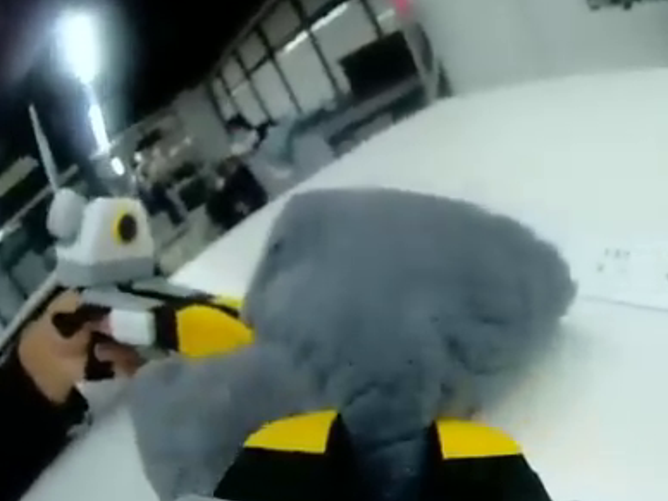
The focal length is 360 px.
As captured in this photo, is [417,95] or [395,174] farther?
[417,95]

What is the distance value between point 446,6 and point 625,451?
2.761 m

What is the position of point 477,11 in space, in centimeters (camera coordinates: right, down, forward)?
(92.5, -163.2, 194.1)

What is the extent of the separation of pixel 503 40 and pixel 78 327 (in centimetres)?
261.6

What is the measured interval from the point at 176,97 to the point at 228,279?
5.894 metres

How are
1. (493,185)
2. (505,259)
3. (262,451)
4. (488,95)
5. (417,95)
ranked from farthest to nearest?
(417,95) > (488,95) > (493,185) > (505,259) > (262,451)

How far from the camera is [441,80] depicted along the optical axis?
248.1 cm

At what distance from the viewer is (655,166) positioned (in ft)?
0.694

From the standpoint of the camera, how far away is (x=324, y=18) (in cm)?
357.5

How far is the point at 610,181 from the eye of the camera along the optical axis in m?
0.230

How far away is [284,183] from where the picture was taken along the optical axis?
259.5 cm

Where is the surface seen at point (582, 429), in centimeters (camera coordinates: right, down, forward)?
(9.5, 7.1, 10.5)

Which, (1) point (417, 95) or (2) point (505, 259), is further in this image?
(1) point (417, 95)

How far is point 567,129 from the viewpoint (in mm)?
360

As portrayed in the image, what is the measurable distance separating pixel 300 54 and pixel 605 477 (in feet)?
15.943

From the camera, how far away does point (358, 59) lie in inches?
131.73

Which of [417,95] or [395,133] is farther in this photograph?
[417,95]

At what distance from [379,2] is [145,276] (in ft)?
12.291

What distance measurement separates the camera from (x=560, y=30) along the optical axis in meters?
1.629

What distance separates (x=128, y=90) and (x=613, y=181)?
226.04 inches

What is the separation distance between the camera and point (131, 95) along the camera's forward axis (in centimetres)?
453.6

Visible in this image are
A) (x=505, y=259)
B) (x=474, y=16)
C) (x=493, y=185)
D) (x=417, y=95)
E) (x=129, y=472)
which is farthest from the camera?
(x=417, y=95)

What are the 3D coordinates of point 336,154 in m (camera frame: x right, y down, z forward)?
(0.010, -0.583, 2.162)
